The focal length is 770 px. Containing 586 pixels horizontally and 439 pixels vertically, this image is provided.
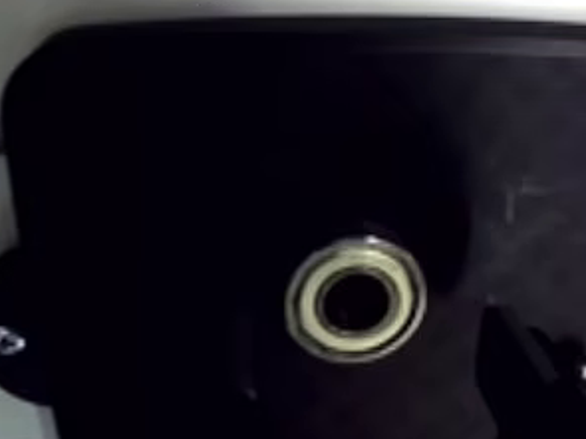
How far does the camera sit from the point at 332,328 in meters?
0.180

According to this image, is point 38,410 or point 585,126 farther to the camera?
point 38,410

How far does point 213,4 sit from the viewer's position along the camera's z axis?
0.529 feet

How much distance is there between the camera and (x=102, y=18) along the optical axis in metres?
0.160

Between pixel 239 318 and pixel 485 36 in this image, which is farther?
pixel 239 318

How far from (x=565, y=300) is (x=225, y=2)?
11.7cm

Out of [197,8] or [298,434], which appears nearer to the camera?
[197,8]

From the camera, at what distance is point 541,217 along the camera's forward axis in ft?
0.607

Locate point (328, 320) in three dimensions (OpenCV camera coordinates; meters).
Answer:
(0.009, 0.024, 0.180)

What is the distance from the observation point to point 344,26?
0.155 meters

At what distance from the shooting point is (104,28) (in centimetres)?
15.4

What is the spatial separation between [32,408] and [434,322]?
0.371 ft

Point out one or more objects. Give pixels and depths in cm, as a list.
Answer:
- black tray (195, 138): 16.8 cm
- bearing (356, 300): 18.3 cm

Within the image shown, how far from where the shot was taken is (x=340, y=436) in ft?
0.682

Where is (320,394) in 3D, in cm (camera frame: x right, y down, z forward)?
(0.8, 4.7, 20.0)

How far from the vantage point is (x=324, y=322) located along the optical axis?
179 millimetres

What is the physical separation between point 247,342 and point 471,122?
0.076 m

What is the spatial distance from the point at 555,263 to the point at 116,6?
0.125 m
